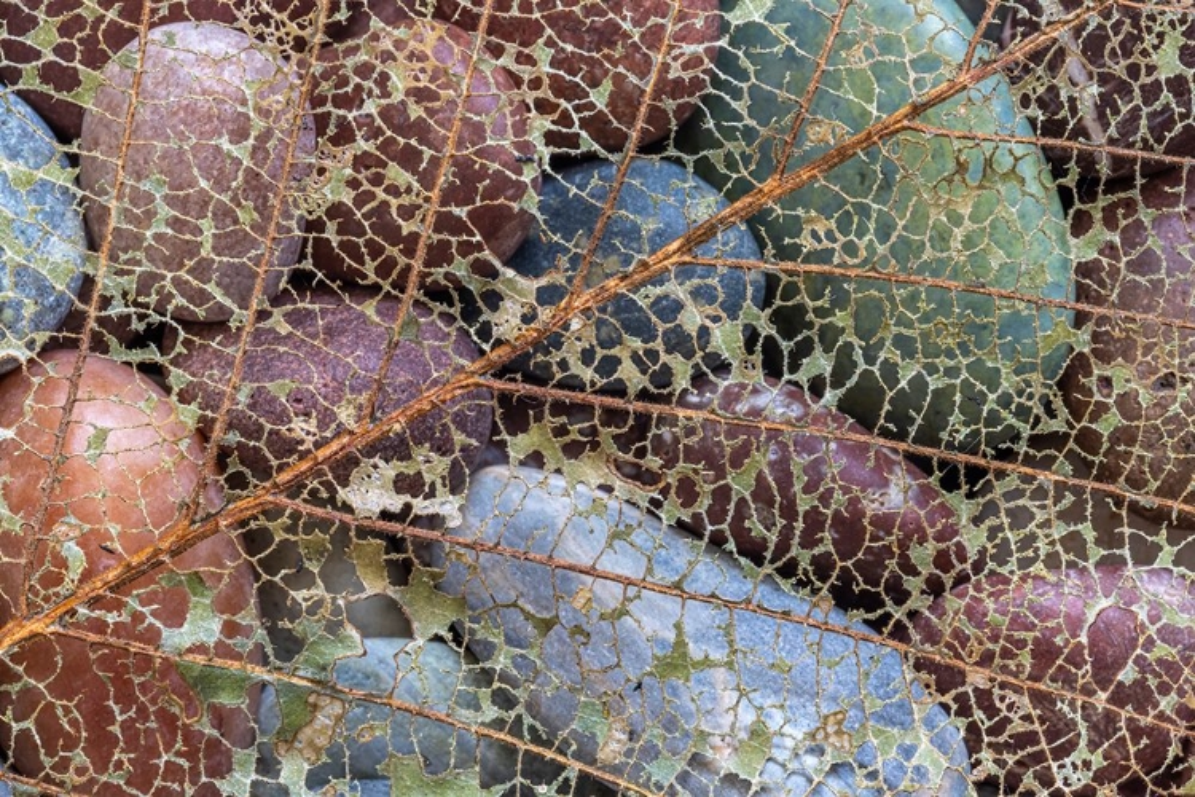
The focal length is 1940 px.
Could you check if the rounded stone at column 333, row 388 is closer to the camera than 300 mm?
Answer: yes
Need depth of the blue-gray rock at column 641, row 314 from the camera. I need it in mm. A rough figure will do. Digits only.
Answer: 193
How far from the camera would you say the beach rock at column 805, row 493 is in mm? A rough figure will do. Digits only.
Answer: 189
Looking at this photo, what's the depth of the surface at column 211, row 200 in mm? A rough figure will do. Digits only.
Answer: 176
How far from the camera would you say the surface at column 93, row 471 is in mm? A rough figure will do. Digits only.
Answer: 177
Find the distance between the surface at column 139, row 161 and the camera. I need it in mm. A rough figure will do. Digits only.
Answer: 177
